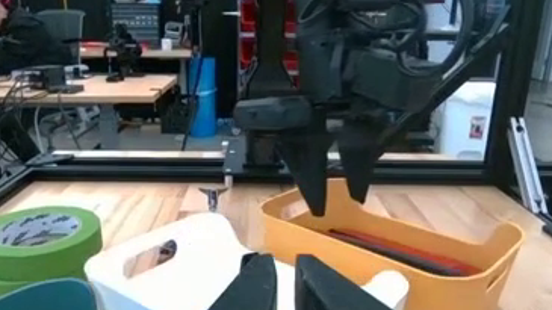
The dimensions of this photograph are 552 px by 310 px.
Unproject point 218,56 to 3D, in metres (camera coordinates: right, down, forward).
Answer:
(-0.527, -0.877, 4.465)

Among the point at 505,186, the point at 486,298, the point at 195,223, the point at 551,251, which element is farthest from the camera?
the point at 505,186

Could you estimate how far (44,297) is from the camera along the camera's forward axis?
30.2 cm

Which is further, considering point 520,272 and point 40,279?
point 520,272

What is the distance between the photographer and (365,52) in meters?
0.378

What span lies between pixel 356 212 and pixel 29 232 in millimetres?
332

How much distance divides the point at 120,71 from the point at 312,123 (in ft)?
7.850

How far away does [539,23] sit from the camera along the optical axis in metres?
0.723

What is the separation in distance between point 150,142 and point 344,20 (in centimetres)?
308.5

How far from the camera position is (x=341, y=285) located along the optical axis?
0.286 ft

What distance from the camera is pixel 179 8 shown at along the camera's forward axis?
4.532 meters

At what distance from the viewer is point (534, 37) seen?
0.722m

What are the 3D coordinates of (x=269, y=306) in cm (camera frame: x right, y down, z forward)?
(-0.1, 2.4, 7.8)

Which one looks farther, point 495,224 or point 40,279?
point 495,224

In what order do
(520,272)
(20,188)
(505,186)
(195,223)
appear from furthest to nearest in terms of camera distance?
(505,186) → (20,188) → (520,272) → (195,223)

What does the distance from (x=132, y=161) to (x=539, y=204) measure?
61.7 centimetres

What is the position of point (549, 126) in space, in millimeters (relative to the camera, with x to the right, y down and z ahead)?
(2076, -210, 3884)

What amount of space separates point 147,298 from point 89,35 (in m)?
4.939

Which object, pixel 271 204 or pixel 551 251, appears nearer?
pixel 271 204

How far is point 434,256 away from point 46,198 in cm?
52.1

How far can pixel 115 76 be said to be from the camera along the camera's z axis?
2.489 metres

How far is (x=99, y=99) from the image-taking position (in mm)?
1960

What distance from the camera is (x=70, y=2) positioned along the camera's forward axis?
467.9 centimetres
